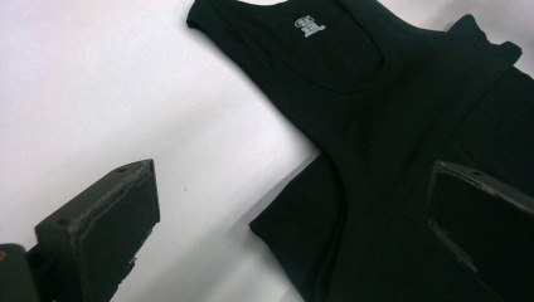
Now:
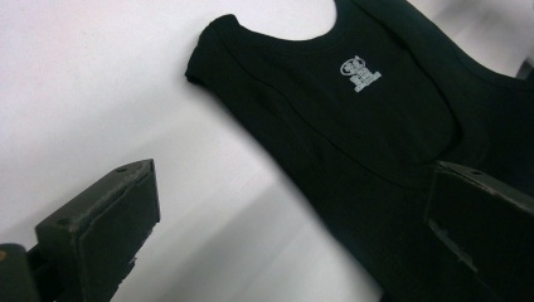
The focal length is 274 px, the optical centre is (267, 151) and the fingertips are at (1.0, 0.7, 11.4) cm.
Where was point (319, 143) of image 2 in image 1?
[275, 64]
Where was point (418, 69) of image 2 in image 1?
[355, 24]
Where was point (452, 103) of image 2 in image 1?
[379, 45]
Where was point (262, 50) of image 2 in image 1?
[238, 10]
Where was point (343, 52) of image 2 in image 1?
[298, 12]
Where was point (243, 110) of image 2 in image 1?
[224, 42]
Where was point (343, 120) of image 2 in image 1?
[294, 52]
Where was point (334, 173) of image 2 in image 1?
[284, 80]
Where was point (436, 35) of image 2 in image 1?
[371, 2]
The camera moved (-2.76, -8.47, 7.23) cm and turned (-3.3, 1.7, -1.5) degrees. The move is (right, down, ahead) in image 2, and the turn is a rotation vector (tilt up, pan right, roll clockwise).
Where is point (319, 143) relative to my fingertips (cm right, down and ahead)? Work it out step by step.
Match in image 1: (275, 64)
Lens distortion: small
Without the rotation = (275, 64) rotated by (3.3, -1.7, 1.5) degrees = (269, 46)
Parallax in y = 46 - 143 = -97 px
Pixels from centre = 46 - 151 = -105 px
Depth = (focal length * move down - pixels from centre * move ahead) / parallax = (274 * (-8.47) - (-105) * 7.23) / (-97) = (-2320.78 - (-759.15)) / (-97) = -1561.63 / (-97) = 16.1 cm
Right of the camera = (x - centre x) * depth / focal length = (319 - 267) * 16.1 / 274 = 3.1 cm
Down from the camera = (y - centre y) * depth / focal length = (143 - 151) * 16.1 / 274 = -0.5 cm
Offset = (right, down, depth) - fingertips = (3.1, -0.5, 16.1) - (1.0, 0.7, 11.4) = (2.1, -1.2, 4.7) cm
Would the fingertips close on that exact spot? no
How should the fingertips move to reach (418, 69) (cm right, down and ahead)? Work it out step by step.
Match in image 1: (355, 24)
Lens distortion: small
Without the rotation = (355, 24) rotated by (3.3, -1.7, 1.5) degrees = (352, 8)
Parallax in x = 352 - 418 = -66 px
Pixels from centre = 352 - 267 = 85 px
Depth = (focal length * move right - pixels from centre * move ahead) / parallax = (274 * (-2.76) - 85 * 7.23) / (-66) = (-756.24 - 614.55) / (-66) = -1370.79 / (-66) = 20.8 cm
Right of the camera = (x - centre x) * depth / focal length = (418 - 267) * 20.8 / 274 = 11.5 cm
Down from the camera = (y - centre y) * depth / focal length = (69 - 151) * 20.8 / 274 = -6.2 cm
Offset = (right, down, depth) - fingertips = (11.5, -6.2, 20.8) - (1.0, 0.7, 11.4) = (10.5, -6.9, 9.4) cm
Would the fingertips close on that exact spot? no
